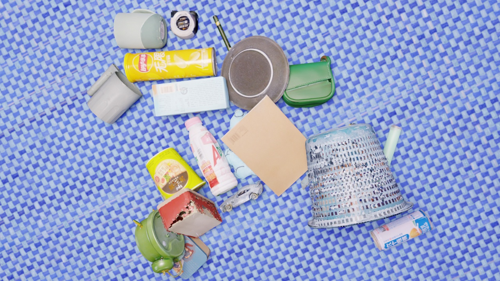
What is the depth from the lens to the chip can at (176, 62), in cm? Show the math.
Opposite edges: (123, 67), (216, 61)
True size across the view ≈ 22.4 cm
Apparent size = √((216 - 123)² + (67 - 61)²) = 93 px
Focal length ≈ 360 px
Distance = focal length · true size / apparent size = 360 · 22.4 / 93 = 86.7 cm
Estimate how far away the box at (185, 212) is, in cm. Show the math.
Opposite edges: (166, 229), (212, 201)
True size across the view ≈ 12.6 cm
Apparent size = √((212 - 166)² + (229 - 201)²) = 54 px
Distance = focal length · true size / apparent size = 360 · 12.6 / 54 = 84.0 cm
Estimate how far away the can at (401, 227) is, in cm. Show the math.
Opposite edges: (374, 242), (429, 218)
True size across the view ≈ 14.7 cm
Apparent size = √((429 - 374)² + (242 - 218)²) = 60 px
Distance = focal length · true size / apparent size = 360 · 14.7 / 60 = 88.2 cm
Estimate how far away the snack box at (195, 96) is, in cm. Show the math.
Opposite edges: (153, 101), (228, 92)
True size across the view ≈ 17.9 cm
Apparent size = √((228 - 153)² + (101 - 92)²) = 76 px
Distance = focal length · true size / apparent size = 360 · 17.9 / 76 = 84.8 cm
